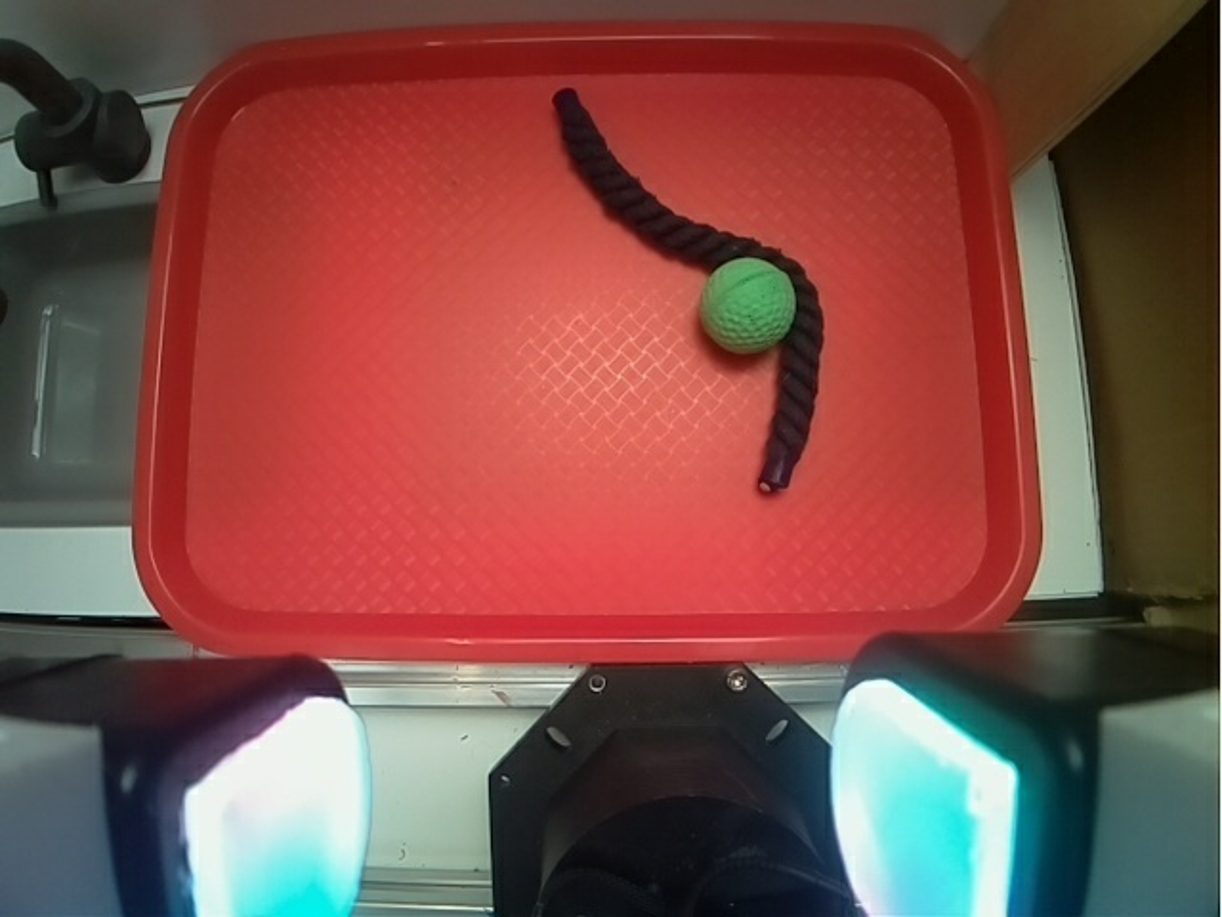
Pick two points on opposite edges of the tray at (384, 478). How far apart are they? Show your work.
True size ≈ 41.3 cm
Edge pixels: (146, 343), (1024, 343)
Apparent size = 1024 - 146 = 878 px
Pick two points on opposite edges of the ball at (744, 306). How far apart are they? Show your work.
True size ≈ 4.0 cm
Edge pixels: (701, 306), (795, 306)
Apparent size = 795 - 701 = 94 px
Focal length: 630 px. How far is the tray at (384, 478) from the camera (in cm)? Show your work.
Distance from the camera = focal length · true size / apparent size = 630 · 41.3 / 878 = 29.6 cm
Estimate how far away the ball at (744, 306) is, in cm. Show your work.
Distance from the camera = focal length · true size / apparent size = 630 · 4.0 / 94 = 26.8 cm
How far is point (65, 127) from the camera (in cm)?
29.1
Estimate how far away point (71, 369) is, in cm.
31.9
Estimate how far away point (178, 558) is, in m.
0.291
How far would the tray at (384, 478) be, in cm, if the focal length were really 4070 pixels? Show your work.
Distance from the camera = focal length · true size / apparent size = 4070 · 41.3 / 878 = 191.4 cm
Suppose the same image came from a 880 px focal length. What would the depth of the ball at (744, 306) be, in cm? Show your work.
Distance from the camera = focal length · true size / apparent size = 880 · 4.0 / 94 = 37.4 cm
